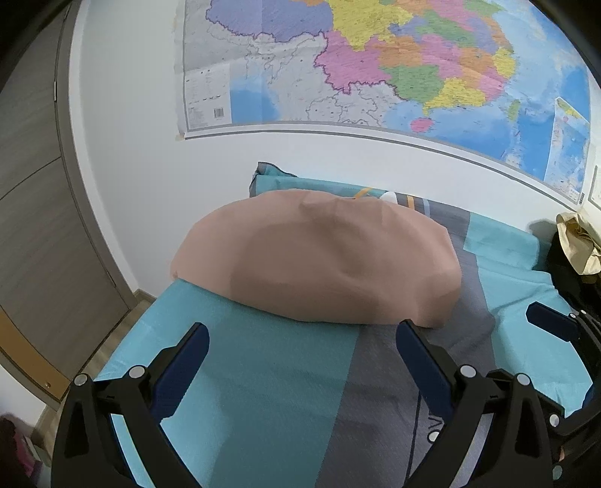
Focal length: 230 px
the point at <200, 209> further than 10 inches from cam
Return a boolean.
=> true
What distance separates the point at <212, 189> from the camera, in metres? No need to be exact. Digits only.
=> 0.51
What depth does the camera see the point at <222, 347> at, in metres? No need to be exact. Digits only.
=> 0.20
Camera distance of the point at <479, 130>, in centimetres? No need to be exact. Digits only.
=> 25
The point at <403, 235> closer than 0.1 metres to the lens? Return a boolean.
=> false
